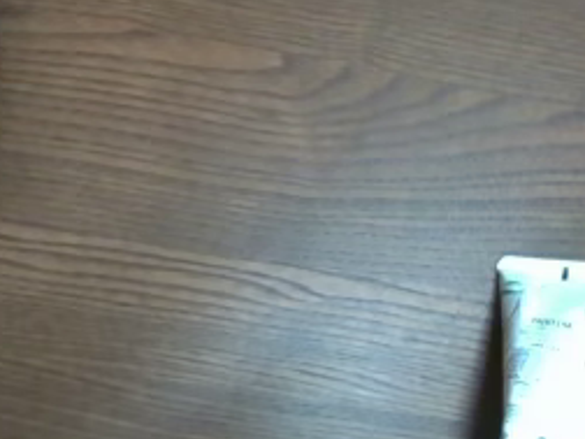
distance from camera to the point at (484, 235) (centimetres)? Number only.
43.4

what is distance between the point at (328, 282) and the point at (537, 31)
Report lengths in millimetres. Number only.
200

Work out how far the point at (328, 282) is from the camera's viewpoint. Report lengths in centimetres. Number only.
42.0

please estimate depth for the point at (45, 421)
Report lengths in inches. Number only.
15.4

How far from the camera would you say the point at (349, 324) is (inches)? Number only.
16.4

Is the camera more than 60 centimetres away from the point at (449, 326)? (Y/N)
N

